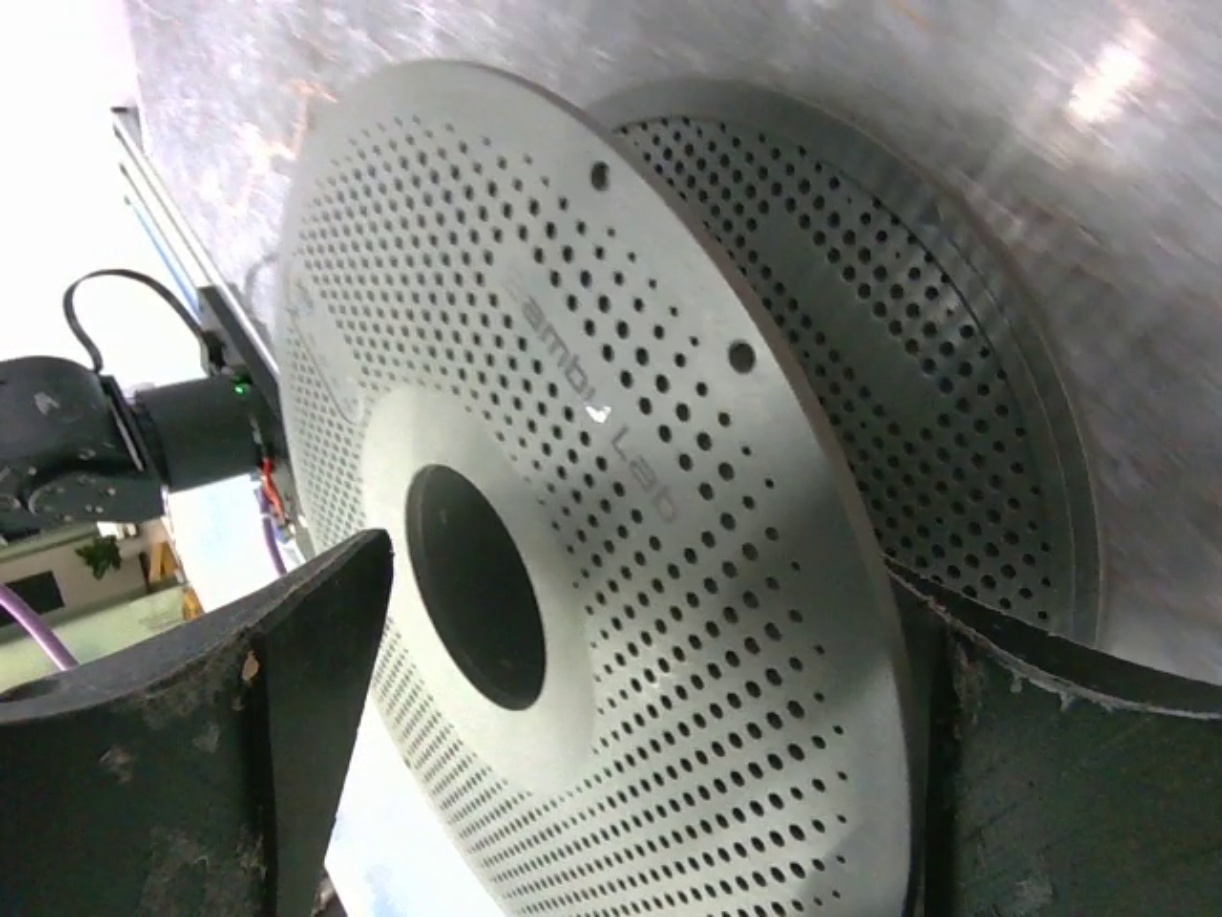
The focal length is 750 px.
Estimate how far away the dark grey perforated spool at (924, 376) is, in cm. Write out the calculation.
Actual span ≈ 12.1 cm
Endpoints: (732, 86), (1096, 636)
Span in pixels = √((1096 - 732)² + (636 - 86)²) = 660 px
Distance from the camera = focal length × actual span / span in pixels = 750 × 12.1 / 660 = 13.8 cm
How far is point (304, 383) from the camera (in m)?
0.20
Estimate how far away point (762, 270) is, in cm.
15.2
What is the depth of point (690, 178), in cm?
16.1
